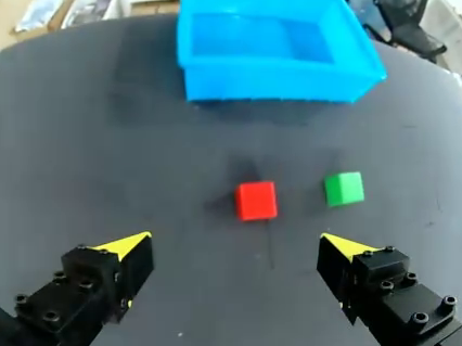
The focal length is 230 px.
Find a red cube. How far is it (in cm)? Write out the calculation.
Location: (255, 196)
Edges: (237, 202), (276, 199)
Span in the image = sqrt((276 - 237)^2 + (202 - 199)^2) = 39 px
Actual span: about 3.4 cm
Distance from the camera = focal length * actual span / span in the image = 230 * 3.4 / 39 = 20.1 cm
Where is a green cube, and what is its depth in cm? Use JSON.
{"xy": [345, 186], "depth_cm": 20.9}
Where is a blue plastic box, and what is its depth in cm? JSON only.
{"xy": [258, 36], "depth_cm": 28.7}
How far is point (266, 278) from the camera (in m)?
0.196
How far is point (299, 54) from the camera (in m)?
0.290
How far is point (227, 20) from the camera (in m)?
0.287
